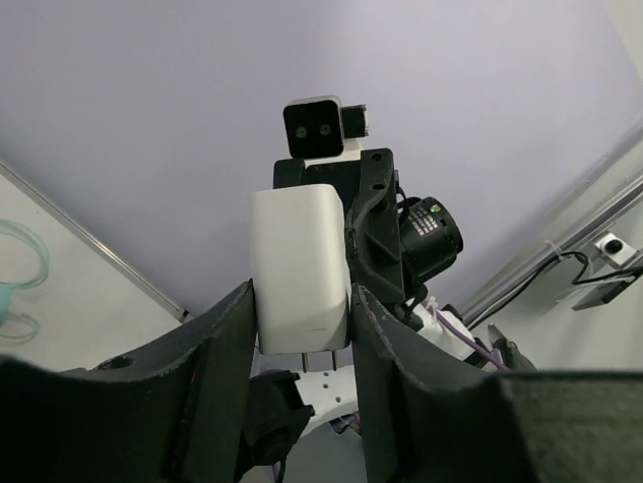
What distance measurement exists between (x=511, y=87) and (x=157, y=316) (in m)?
0.682

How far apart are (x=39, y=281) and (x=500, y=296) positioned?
726 mm

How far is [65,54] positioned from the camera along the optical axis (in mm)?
599

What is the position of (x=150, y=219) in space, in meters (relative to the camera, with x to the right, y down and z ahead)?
(-0.296, -0.039, 0.686)

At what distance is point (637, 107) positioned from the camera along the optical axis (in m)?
0.673

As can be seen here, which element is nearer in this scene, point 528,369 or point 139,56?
point 139,56

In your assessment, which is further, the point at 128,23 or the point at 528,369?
the point at 528,369

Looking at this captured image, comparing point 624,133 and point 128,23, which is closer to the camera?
point 128,23

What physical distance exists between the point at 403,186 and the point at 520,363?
0.353 meters

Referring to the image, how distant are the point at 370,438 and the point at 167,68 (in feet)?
2.168

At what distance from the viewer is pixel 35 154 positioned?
643 millimetres

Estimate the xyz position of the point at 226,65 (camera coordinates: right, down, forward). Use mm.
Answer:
(-148, -272, 613)

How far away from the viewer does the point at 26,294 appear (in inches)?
18.35

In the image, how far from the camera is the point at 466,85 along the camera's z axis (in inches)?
25.48

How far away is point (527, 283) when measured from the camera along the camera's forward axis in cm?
71.6

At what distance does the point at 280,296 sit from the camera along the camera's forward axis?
0.438ft

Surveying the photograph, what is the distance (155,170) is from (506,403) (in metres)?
0.704

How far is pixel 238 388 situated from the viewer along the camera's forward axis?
0.109 meters

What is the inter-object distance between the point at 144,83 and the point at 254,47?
18.1 cm

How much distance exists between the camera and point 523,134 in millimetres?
678

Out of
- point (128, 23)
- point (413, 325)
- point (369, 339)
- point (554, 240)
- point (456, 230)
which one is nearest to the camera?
point (369, 339)

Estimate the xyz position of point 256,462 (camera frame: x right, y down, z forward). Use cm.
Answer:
(-7.1, 24.1, 43.0)

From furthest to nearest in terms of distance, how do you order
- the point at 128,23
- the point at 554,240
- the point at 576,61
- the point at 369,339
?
1. the point at 554,240
2. the point at 576,61
3. the point at 128,23
4. the point at 369,339
